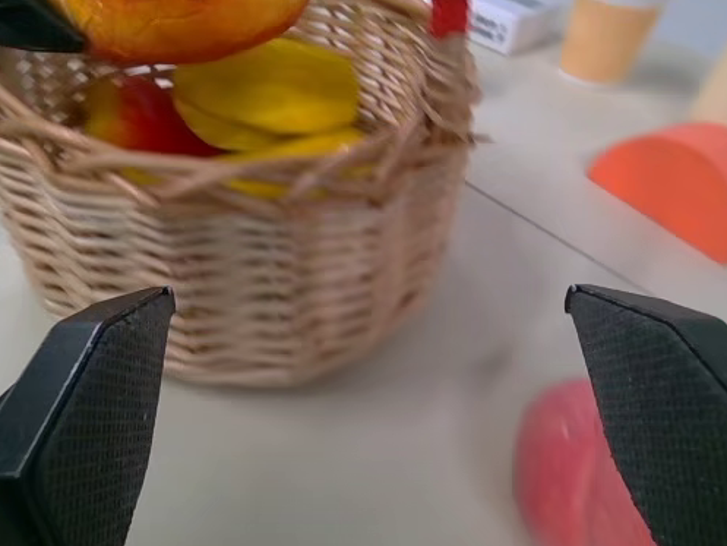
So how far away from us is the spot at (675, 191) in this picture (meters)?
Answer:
Depth: 0.346 m.
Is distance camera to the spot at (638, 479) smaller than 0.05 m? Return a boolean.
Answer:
False
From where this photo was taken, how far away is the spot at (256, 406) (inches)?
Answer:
I'd say 8.6 in.
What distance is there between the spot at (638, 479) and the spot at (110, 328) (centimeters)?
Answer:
Straight line: 7.5 cm.
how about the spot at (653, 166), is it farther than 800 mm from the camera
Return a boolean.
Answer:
False
